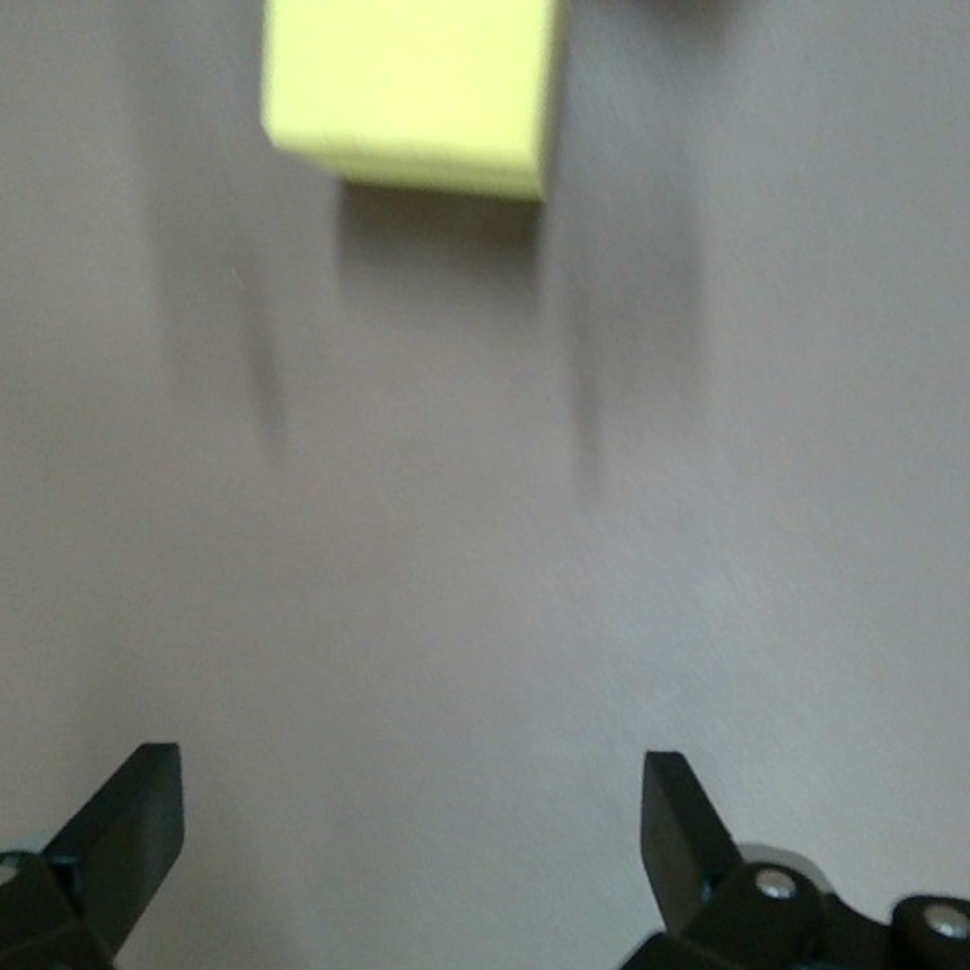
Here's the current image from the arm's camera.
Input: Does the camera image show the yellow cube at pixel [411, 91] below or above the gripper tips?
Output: Above.
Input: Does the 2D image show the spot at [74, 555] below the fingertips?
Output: No.
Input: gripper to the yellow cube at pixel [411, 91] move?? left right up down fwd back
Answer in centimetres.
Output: 0.1 cm to the left, 14.6 cm up, 1.1 cm forward.
